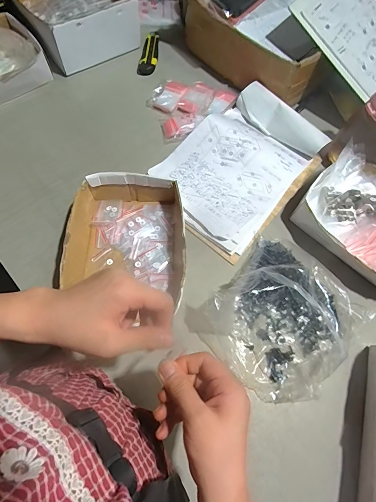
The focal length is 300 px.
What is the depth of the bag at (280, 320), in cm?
45.2
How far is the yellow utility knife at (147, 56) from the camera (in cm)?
70.4
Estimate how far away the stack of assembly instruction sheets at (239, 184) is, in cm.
58.4
